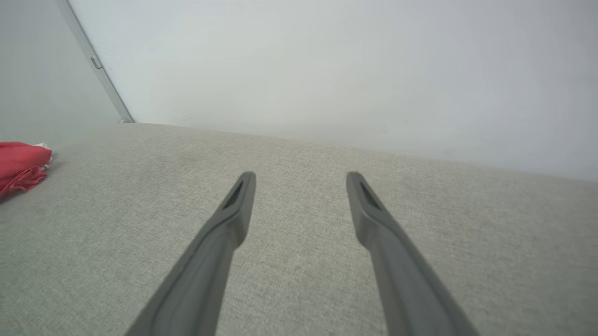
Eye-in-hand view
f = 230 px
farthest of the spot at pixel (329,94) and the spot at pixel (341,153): The spot at pixel (329,94)
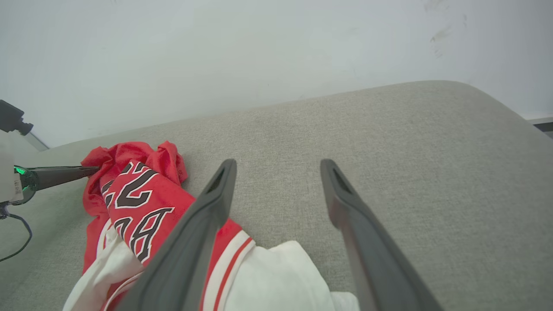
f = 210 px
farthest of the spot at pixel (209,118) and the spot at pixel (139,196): The spot at pixel (209,118)
